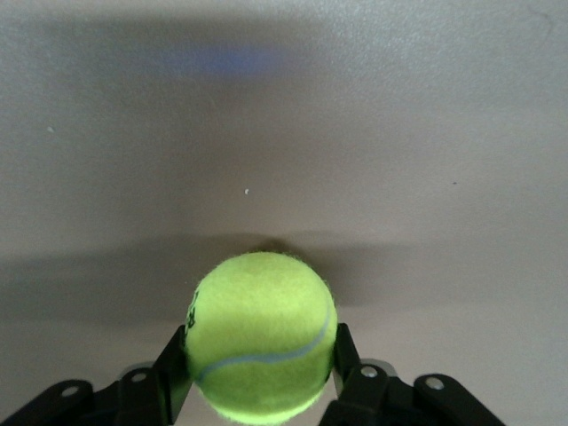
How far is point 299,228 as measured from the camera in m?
0.163

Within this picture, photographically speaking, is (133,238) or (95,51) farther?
(133,238)

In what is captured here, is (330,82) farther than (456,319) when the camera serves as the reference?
No

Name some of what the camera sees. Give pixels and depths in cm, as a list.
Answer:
- ball [259, 333]: 12.2 cm

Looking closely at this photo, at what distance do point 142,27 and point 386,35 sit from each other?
0.090 meters

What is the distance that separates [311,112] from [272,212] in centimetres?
4.8

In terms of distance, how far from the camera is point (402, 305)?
0.613 ft

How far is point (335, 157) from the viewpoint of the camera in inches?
5.83

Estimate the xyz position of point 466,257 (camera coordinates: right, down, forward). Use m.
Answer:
(0.092, 0.022, 0.174)

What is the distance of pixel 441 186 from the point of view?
0.156 metres

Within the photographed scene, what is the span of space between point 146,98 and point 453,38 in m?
0.120

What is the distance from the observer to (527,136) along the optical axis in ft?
0.480

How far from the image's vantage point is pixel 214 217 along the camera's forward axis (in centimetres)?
15.9

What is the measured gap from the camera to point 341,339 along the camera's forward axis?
0.457 feet

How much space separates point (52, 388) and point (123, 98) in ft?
0.340

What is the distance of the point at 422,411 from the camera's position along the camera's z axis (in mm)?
100

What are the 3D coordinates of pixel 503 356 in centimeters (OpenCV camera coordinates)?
(13.3, 8.7, 20.8)
